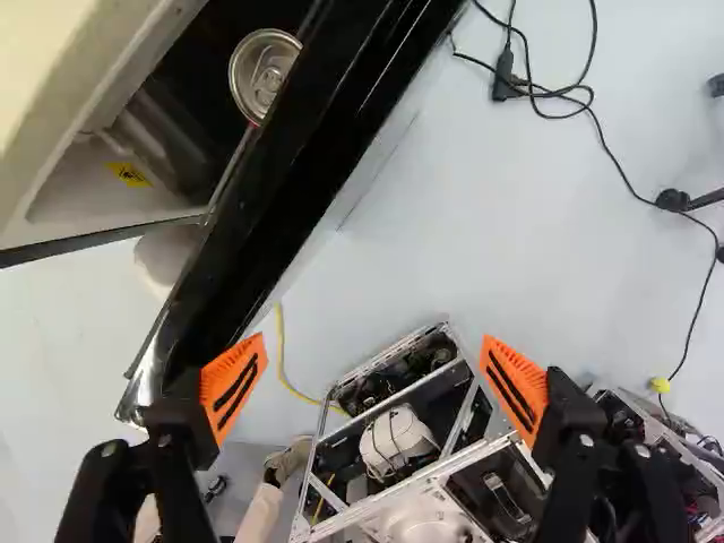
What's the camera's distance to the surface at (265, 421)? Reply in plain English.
Somewhere near 116.5 cm.
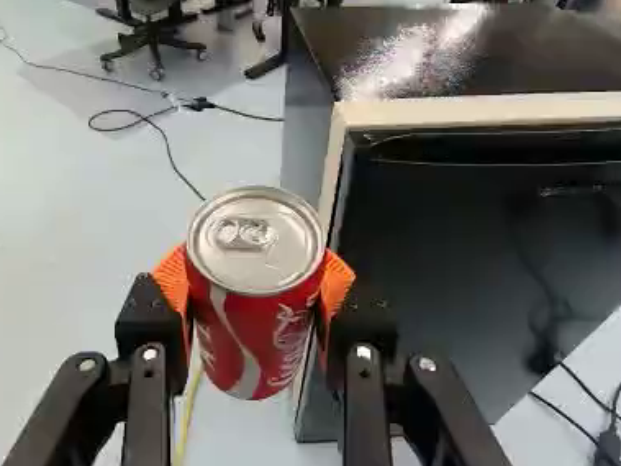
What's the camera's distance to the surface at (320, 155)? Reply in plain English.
Somewhere near 50.2 cm.
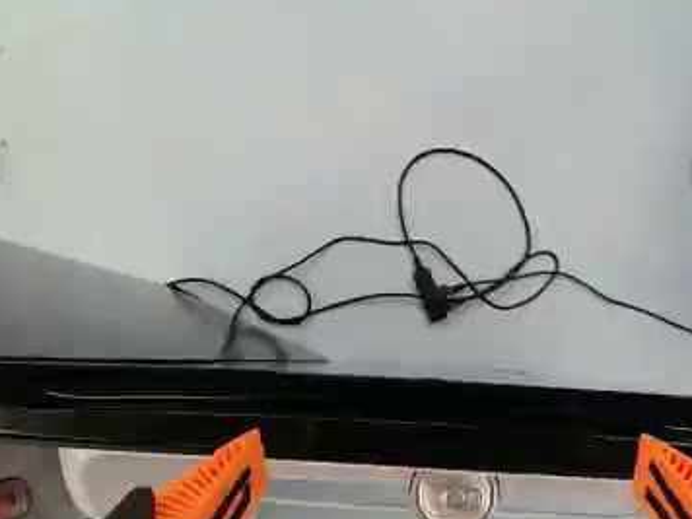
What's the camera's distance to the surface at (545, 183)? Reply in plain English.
Somewhere near 102.0 cm.
